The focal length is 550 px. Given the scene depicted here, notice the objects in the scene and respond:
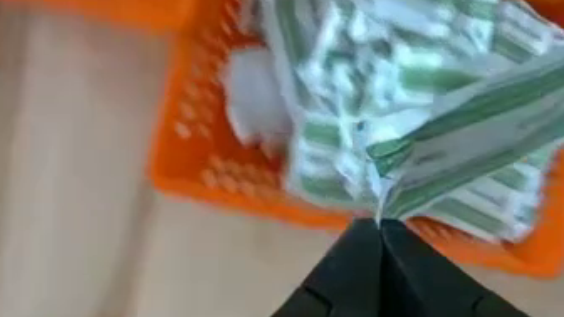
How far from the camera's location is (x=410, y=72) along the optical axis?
188mm

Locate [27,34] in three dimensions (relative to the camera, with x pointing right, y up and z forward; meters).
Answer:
(-0.106, 0.052, 0.237)

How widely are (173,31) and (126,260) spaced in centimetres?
11.3

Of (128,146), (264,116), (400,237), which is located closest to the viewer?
(400,237)

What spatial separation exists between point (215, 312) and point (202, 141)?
85 millimetres

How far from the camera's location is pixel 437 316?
0.067 metres

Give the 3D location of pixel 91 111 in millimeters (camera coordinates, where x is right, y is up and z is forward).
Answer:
(-81, 20, 240)

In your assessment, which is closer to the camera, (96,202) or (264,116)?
(264,116)

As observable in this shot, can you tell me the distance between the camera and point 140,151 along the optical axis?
242 mm

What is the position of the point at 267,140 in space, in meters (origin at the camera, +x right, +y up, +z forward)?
(-0.005, 0.008, 0.223)

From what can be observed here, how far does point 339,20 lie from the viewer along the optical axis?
0.621 feet

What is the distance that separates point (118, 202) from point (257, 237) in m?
0.063

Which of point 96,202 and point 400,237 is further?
point 96,202

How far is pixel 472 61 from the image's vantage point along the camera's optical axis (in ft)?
0.626

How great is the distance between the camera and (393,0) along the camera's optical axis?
0.602 ft

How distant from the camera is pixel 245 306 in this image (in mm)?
250

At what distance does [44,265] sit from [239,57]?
12.7 centimetres

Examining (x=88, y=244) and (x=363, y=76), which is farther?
(x=88, y=244)

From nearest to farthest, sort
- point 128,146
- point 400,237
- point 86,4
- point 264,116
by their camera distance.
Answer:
point 400,237, point 86,4, point 264,116, point 128,146

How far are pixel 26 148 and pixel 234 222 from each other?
0.093 metres

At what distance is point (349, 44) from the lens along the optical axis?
19.0 centimetres

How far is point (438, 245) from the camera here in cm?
19.6

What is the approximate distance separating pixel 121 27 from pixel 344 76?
10.5cm
